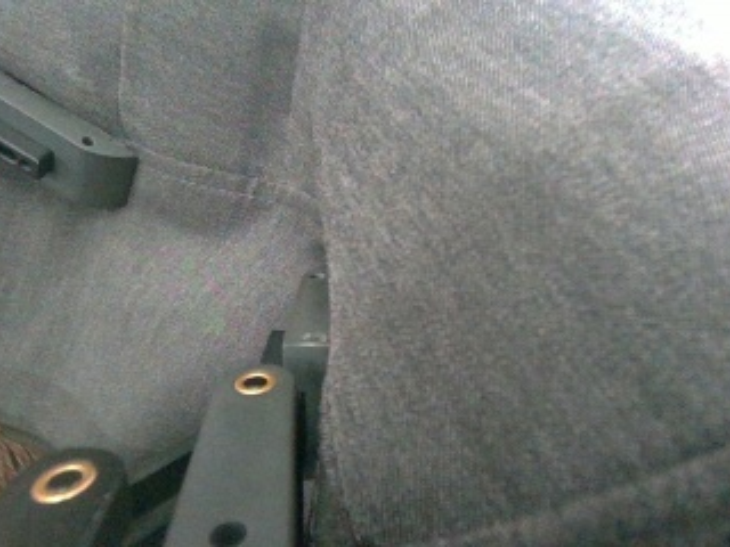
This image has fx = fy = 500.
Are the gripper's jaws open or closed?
The jaws are open, with a wide gap between them.
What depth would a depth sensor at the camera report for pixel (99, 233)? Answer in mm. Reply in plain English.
From where the picture was taken, pixel (99, 233) is about 140mm away.
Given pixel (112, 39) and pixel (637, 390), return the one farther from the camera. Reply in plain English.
Looking at pixel (112, 39) and pixel (637, 390), the one further back is pixel (112, 39).
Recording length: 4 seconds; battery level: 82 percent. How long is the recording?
The recording is 4 seconds long.
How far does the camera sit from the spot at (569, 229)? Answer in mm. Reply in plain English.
Along the camera's viewing axis, the spot at (569, 229) is 64mm out.
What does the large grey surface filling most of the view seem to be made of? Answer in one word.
Fabric
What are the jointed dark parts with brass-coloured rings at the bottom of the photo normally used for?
Gripping and holding objects
